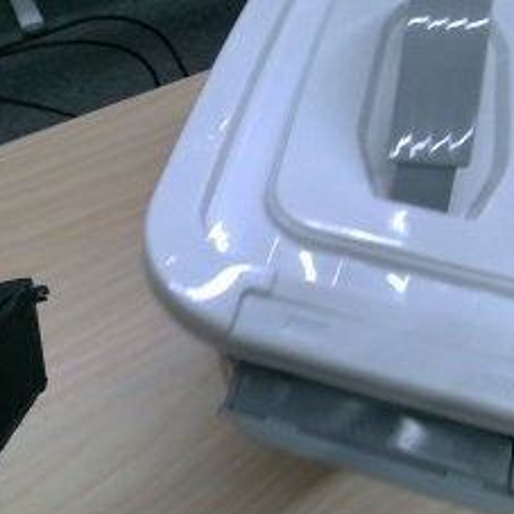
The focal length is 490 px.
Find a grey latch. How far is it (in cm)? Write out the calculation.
Position in the image: (447, 23)
Edge pixels: (397, 95), (475, 106)
Apparent span = sqrt((475 - 397)**2 + (106 - 95)**2) = 79 px
Real span ~ 2.4 cm
Depth = focal length * real span / apparent span = 490 * 2.4 / 79 = 14.9 cm
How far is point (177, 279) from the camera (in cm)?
14.1
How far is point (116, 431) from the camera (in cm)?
24.9
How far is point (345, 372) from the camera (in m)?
0.130
